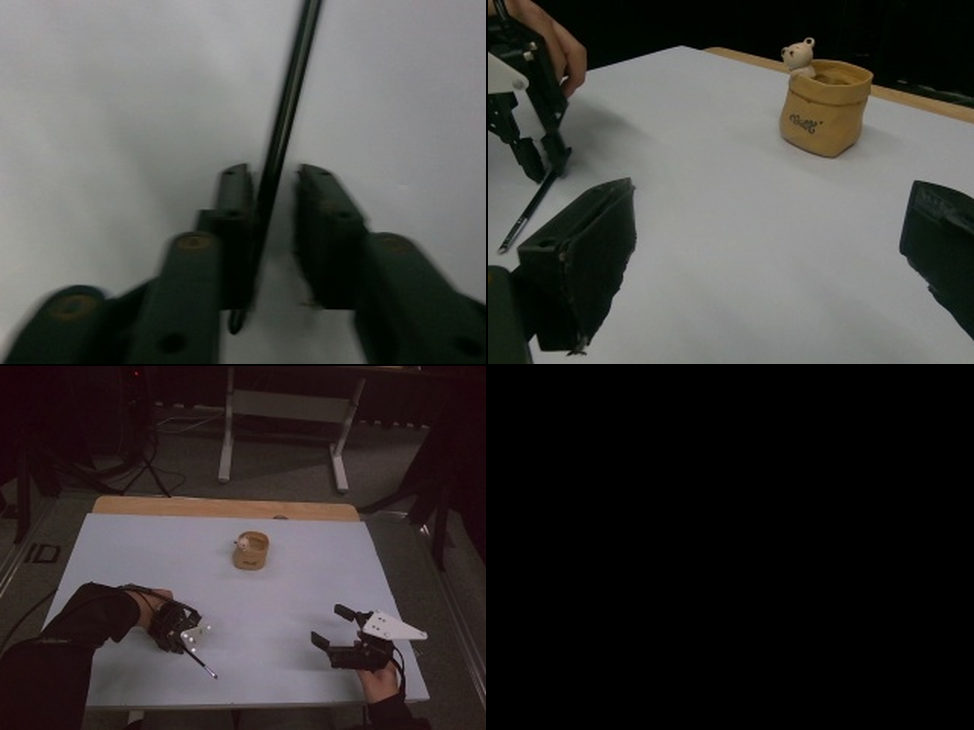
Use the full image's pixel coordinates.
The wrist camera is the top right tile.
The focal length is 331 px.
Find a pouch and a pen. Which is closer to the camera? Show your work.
Pouch: at (824, 107), depth ≈ 30.5 cm
Pen: at (528, 212), depth ≈ 27.7 cm
Depths: 27.7 < 30.5
Answer: pen
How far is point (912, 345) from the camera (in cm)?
18.1
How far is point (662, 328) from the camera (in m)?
0.20
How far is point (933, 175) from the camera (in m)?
0.31
